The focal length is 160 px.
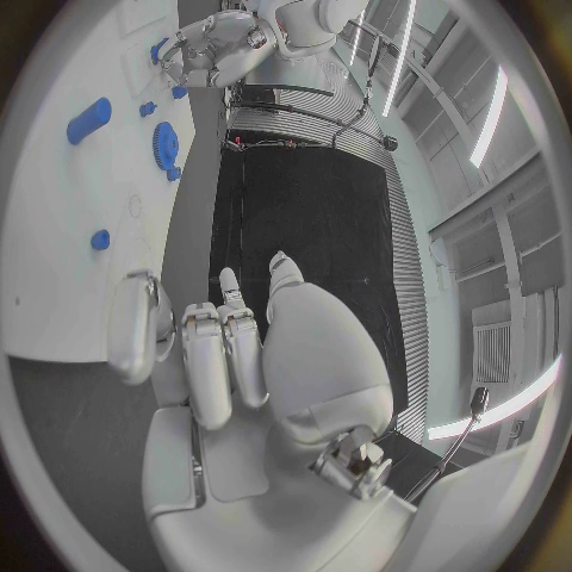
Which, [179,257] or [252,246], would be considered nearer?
[179,257]

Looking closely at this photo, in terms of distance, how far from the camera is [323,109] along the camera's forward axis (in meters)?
1.267

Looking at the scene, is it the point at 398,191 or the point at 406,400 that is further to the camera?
the point at 398,191

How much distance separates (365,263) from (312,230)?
0.435 metres

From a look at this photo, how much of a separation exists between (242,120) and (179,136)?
45.45 inches

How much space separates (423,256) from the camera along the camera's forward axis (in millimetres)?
1263

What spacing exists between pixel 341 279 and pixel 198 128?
961 millimetres

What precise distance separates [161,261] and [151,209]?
2.79 inches

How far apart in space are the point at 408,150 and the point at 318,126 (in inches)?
64.95

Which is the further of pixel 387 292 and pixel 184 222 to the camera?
pixel 387 292

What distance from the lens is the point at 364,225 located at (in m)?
1.055

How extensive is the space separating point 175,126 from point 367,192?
4.228ft

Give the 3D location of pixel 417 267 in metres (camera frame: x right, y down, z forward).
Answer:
(1.329, -0.138, 1.218)

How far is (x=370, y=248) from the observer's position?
41.75 inches

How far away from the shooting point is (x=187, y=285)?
0.348 m

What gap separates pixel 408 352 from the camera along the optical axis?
3.489ft

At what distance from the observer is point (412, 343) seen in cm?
109.1

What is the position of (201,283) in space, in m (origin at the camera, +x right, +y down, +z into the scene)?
(-0.246, -0.006, 0.470)

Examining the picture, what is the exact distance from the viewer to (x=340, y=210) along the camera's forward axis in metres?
1.014

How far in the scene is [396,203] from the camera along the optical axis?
1.244 m

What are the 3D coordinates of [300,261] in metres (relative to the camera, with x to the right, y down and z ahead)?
(0.120, -0.111, 0.937)

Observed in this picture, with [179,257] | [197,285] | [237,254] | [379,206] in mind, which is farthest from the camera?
[379,206]

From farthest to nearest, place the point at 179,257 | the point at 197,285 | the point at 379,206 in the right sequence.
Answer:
the point at 379,206 → the point at 197,285 → the point at 179,257
